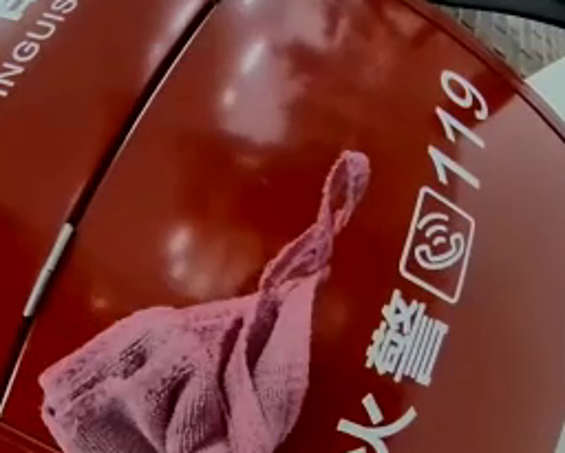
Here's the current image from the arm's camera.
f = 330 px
**How far does the surface at [510, 407] lie from the point of view of this shot? [cm]**
14.3 cm

**Less than 5 cm between the lens and the cloth at [197, 392]? Yes or no?**
no

**Give the depth of the surface at [363, 334] relative to the camera. [cm]**
12.6 cm

**Determine the distance from the surface at [444, 155] to the cloth at [197, 392]. [cm]**
15.6 cm

